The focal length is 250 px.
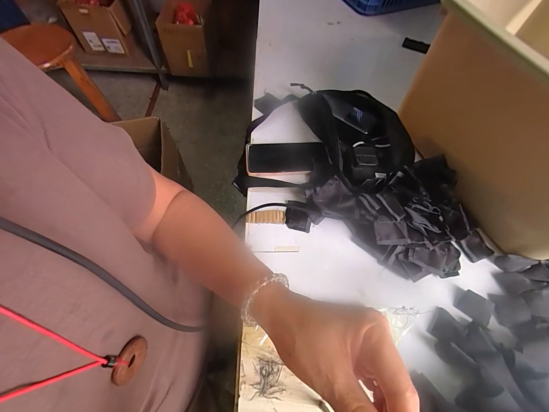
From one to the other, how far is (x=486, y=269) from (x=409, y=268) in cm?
13.7

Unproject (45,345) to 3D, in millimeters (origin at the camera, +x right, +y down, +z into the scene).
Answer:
(-155, 94, 166)

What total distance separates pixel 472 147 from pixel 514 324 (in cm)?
29.6

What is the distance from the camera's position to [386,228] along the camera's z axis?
0.406 metres

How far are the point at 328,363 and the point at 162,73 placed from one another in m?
1.968

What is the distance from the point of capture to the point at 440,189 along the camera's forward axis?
436mm

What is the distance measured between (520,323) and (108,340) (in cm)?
52.4

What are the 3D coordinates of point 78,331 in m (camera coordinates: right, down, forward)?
(-0.142, 0.091, 0.178)

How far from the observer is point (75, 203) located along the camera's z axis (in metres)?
0.190

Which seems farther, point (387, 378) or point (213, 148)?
point (213, 148)

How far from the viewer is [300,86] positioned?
1.876 ft

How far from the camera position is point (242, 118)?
1.710 metres

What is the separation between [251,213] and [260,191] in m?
0.050

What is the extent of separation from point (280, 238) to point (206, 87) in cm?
167.7

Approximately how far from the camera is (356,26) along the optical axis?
2.482 ft

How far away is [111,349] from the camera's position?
20.0cm

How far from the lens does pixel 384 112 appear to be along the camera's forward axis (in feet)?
1.653

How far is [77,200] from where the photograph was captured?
0.192 meters

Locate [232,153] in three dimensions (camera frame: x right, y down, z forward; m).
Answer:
(-0.253, -0.319, 1.468)

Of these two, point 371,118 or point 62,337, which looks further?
point 371,118

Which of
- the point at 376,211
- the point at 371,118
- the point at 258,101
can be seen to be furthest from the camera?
the point at 258,101

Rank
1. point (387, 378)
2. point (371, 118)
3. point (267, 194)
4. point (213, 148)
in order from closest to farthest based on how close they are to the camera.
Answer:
point (387, 378) → point (267, 194) → point (371, 118) → point (213, 148)

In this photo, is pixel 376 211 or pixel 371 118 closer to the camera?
pixel 376 211
